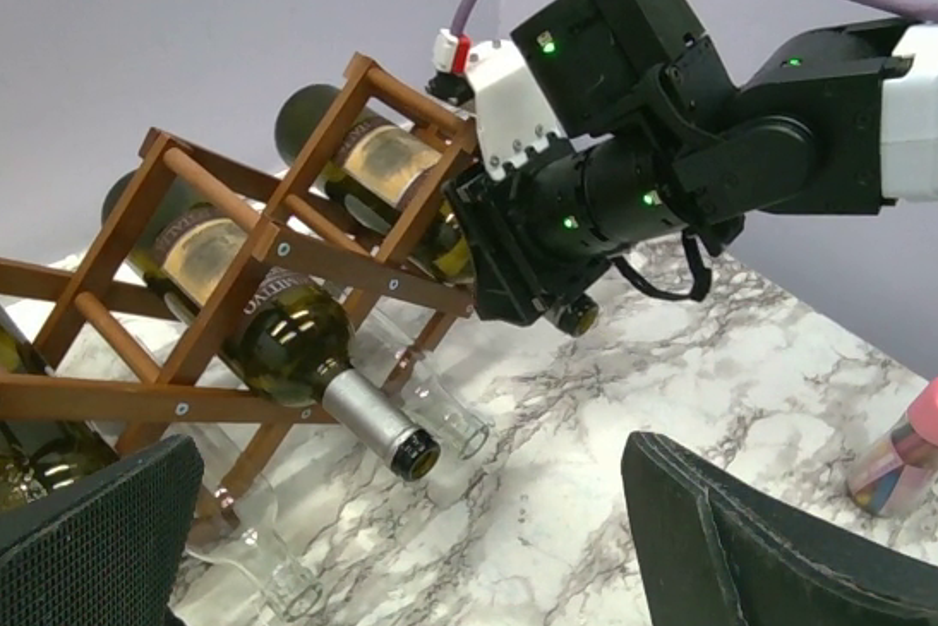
Query: If the image is read out row by row starting from the top, is the silver-capped bottle at <304, 355> reached after the wine bottle at <372, 155>?
[1] no [2] yes
Result: [2]
Query: Assuming grippers parked at each side edge of the image and the closer one picks things up, will the right gripper pick up the silver-capped bottle at <304, 355>?
[1] yes [2] no
Result: [2]
